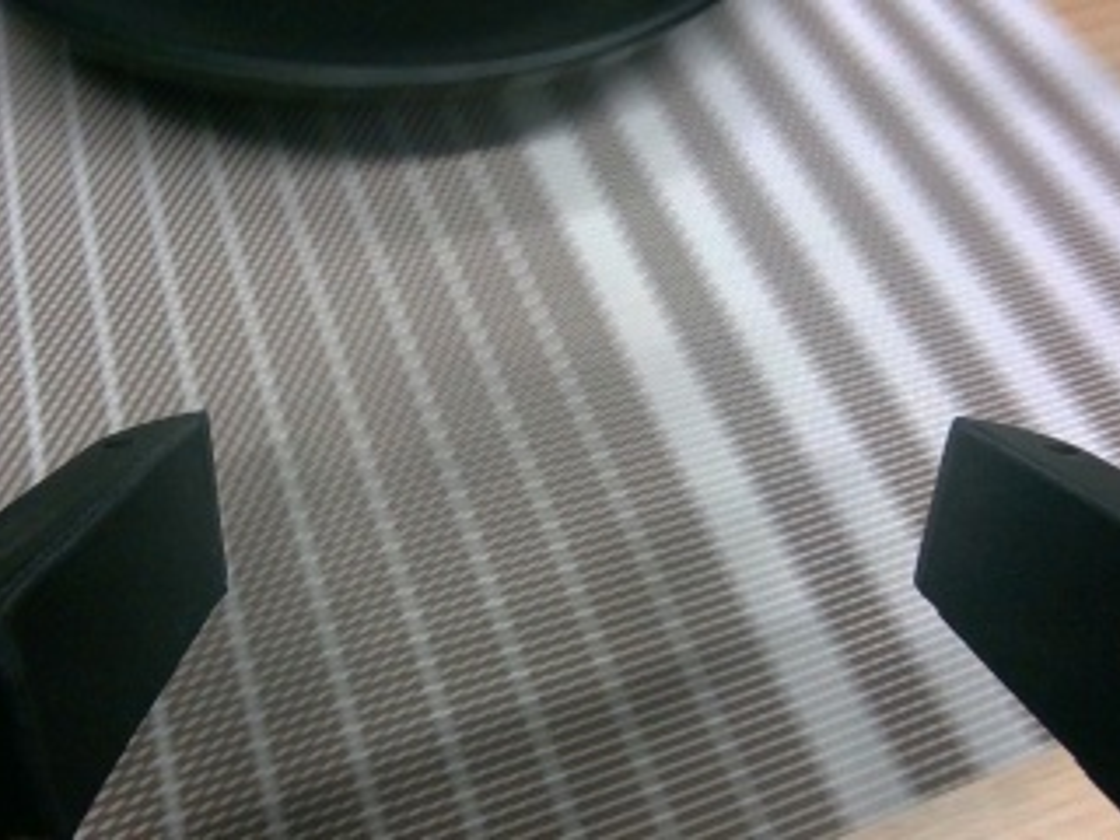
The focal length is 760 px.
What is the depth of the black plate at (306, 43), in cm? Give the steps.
Real size ≈ 10.4 cm
Edges: (71, 45), (638, 45)
Apparent size = 638 − 71 = 567 px
Distance from the camera = focal length × real size / apparent size = 760 × 10.4 / 567 = 13.9 cm
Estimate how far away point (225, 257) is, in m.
0.145
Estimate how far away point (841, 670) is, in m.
0.118
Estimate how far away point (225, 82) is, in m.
0.134
